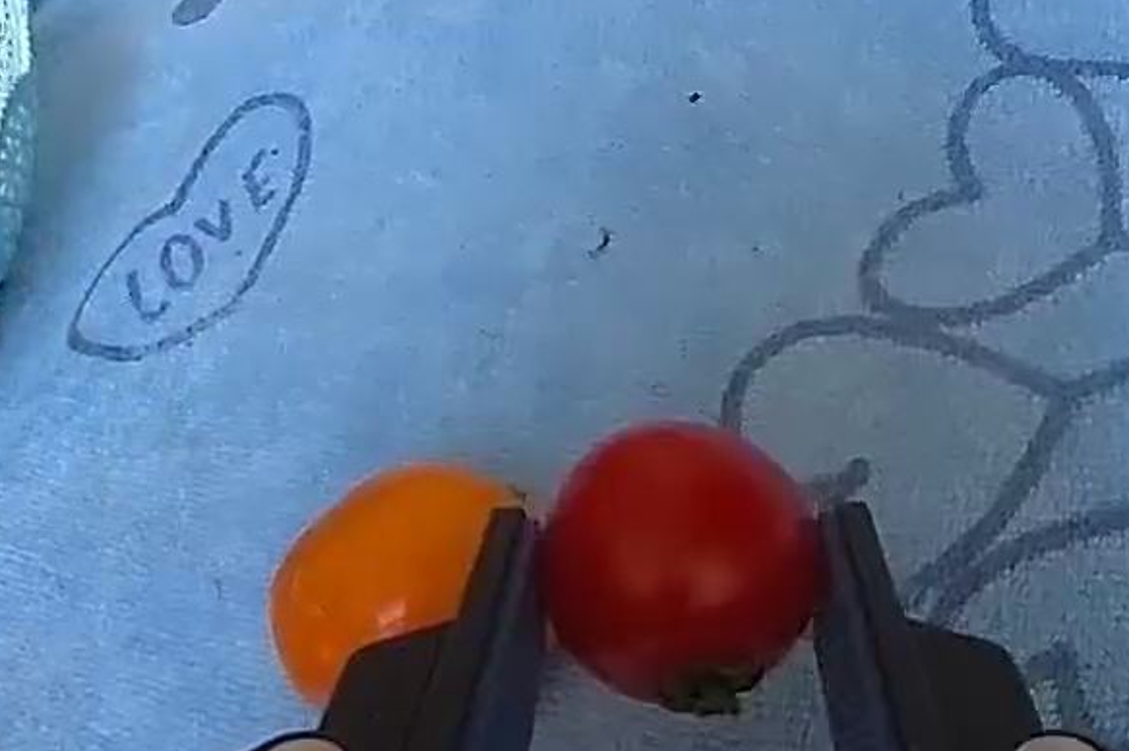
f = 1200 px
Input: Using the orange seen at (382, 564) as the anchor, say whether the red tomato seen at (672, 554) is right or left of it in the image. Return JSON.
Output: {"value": "right"}
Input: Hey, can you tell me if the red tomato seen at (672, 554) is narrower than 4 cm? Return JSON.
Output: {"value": true}
